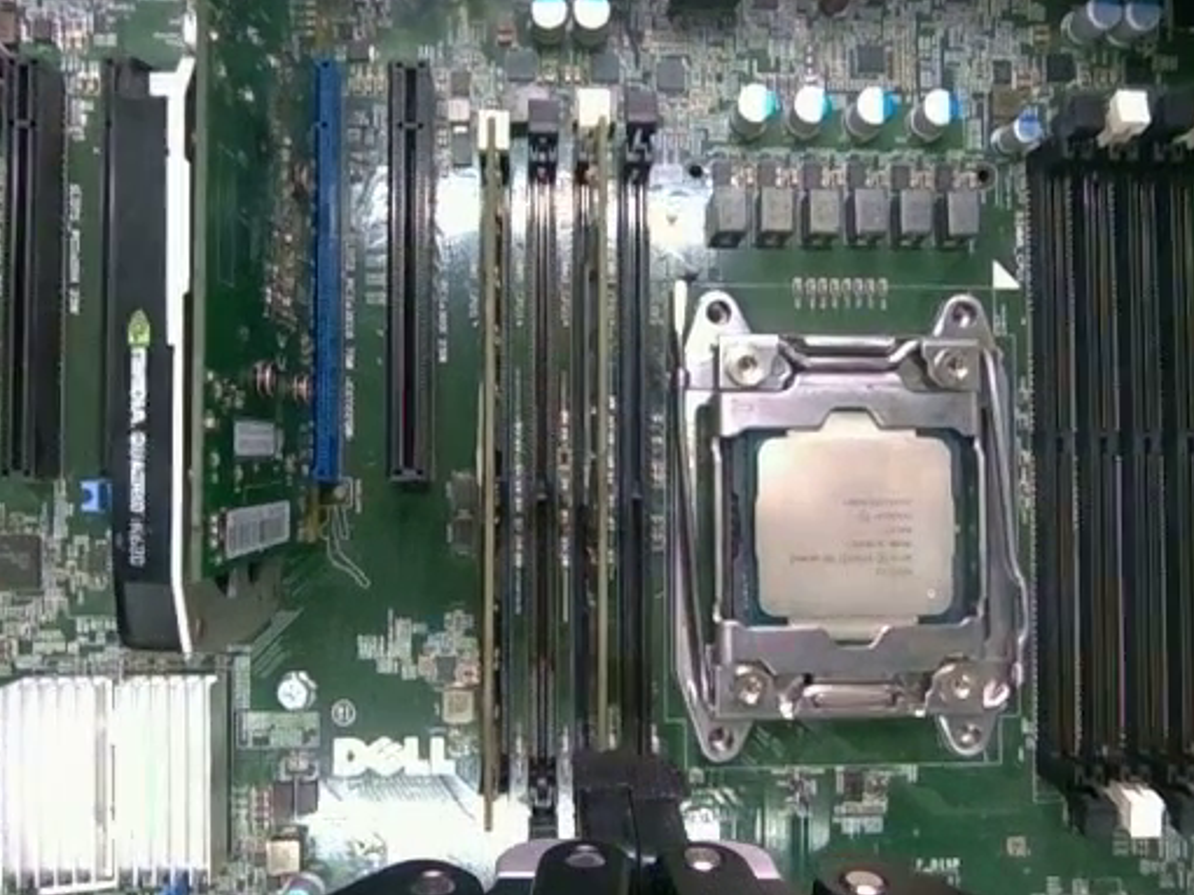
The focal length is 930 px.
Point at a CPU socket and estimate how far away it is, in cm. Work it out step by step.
Pixel: (851, 524)
Edges: (848, 337), (848, 716)
Apparent size = 716 - 337 = 379 px
Actual size ≈ 8.3 cm
Depth = focal length · actual size / apparent size = 930 · 8.3 / 379 = 20.4 cm
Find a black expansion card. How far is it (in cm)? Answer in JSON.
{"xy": [153, 335], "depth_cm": 13.4}
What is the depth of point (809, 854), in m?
0.205
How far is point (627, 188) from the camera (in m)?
0.205
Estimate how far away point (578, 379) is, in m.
0.204
